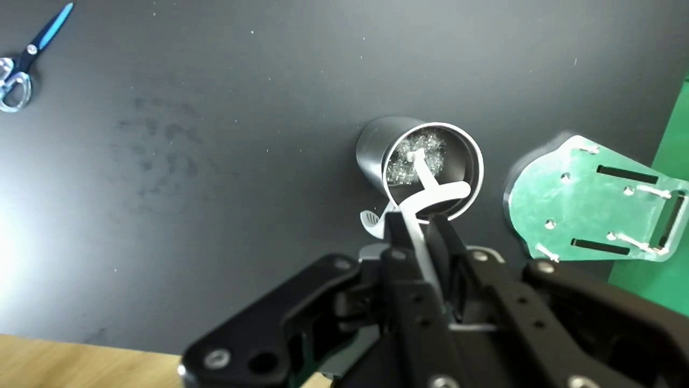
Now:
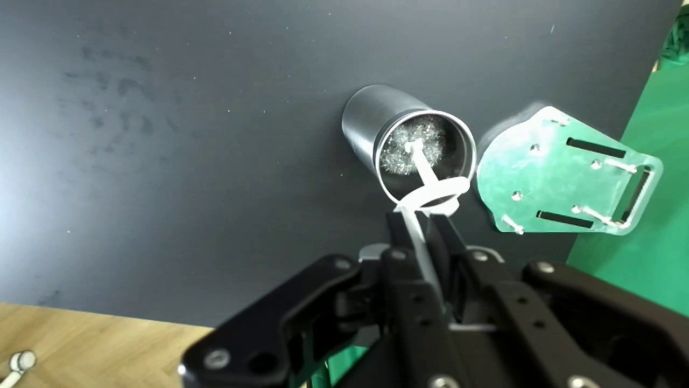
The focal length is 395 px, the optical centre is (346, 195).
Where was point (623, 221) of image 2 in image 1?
[661, 247]
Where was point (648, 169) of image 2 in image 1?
[682, 194]
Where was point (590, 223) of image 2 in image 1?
[626, 250]
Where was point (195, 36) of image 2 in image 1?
[236, 83]
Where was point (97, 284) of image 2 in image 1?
[140, 321]
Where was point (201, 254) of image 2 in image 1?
[239, 289]
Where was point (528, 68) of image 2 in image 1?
[554, 100]
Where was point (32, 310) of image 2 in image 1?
[65, 349]
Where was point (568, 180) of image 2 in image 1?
[601, 207]
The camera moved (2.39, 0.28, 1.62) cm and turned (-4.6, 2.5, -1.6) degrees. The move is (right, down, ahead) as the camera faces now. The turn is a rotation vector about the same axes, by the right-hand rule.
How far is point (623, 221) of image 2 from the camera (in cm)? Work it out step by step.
In image 1: (661, 247)
Lens distortion: small
Without the rotation = (661, 247) rotated by (4.6, -2.5, 1.6) degrees = (630, 222)
Shift in x = 630 - 623 = 7 px, too small to triangulate
Depth: about 61.7 cm
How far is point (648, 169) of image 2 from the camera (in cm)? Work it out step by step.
In image 1: (682, 194)
Lens distortion: small
Without the rotation = (682, 194) rotated by (4.6, -2.5, 1.6) degrees = (654, 172)
Shift in x = 654 - 648 = 6 px, too small to triangulate
Depth: about 59.2 cm
